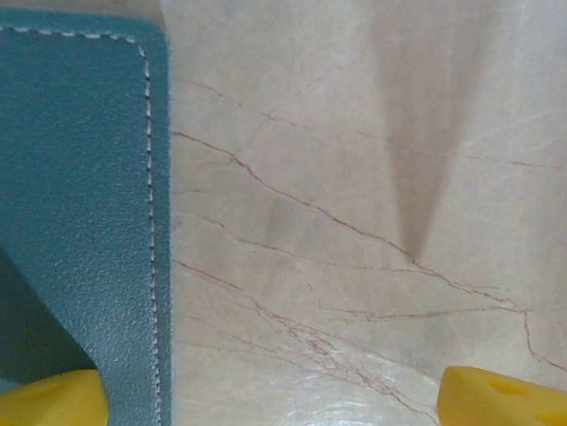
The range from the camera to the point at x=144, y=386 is 0.093 m.
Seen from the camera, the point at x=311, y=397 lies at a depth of 0.105 m.
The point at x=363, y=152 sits 0.079 m from the camera.
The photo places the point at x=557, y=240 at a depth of 0.094 m.
